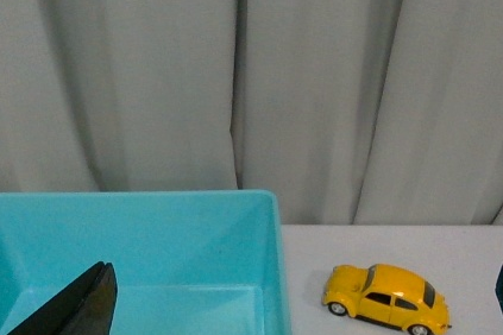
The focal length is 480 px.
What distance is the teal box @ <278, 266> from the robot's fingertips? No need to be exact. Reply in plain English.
My estimate: 22 cm.
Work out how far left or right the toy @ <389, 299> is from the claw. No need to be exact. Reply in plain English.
Just about 10 cm to the right.
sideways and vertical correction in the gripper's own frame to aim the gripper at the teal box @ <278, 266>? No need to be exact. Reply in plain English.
The gripper should go 1 cm to the right and 15 cm down.
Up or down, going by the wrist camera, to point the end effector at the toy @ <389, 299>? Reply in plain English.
Go down.
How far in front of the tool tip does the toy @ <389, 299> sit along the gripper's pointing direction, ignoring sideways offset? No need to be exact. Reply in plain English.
21 cm forward.
